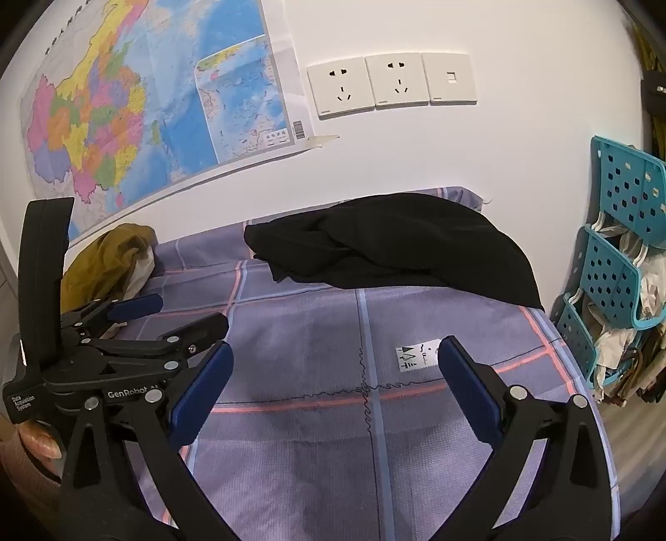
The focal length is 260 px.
Seen from the camera, of the spot at (530, 207) and the spot at (304, 64) the further one is the spot at (530, 207).
The camera is separated from the spot at (235, 85) by 27.3 centimetres.
The segment joining the spot at (421, 247) and the spot at (304, 64) has a length of 31.3 centimetres.
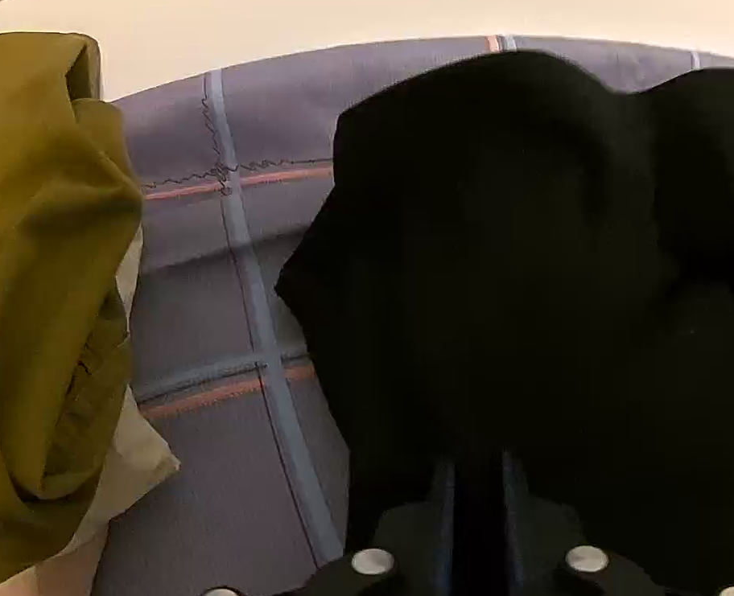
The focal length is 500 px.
Seen from the camera, of the spot at (129, 210) and the spot at (290, 449) the further one is the spot at (290, 449).
The camera is separated from the spot at (458, 154) by 15.4 centimetres.
The segment joining the spot at (458, 154) and the spot at (139, 296) has a length of 14.7 centimetres.
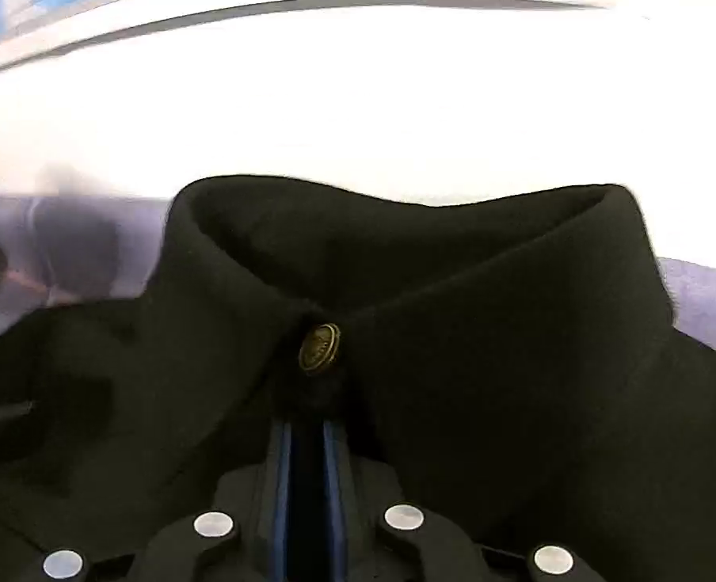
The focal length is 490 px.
Seen from the camera, of the spot at (43, 193) and the spot at (522, 217) the further one is the spot at (43, 193).
The camera is separated from the spot at (41, 284) by 28.2 centimetres.
The segment joining the spot at (41, 284) and the spot at (383, 491) has a length of 29.4 centimetres.
